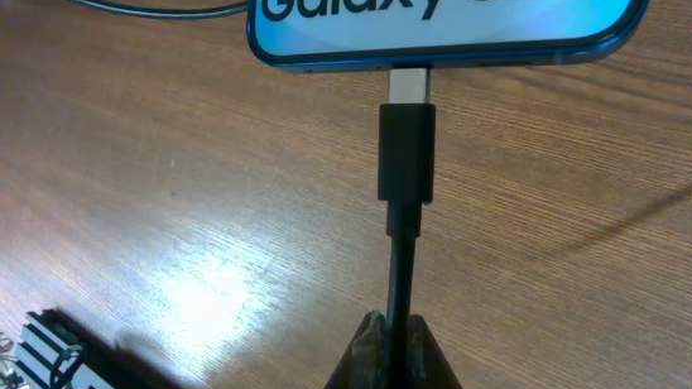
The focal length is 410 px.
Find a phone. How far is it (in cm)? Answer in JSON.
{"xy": [349, 13], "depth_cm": 8.0}
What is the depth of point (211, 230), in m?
0.36
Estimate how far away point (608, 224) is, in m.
0.24
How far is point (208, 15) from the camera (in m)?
0.39
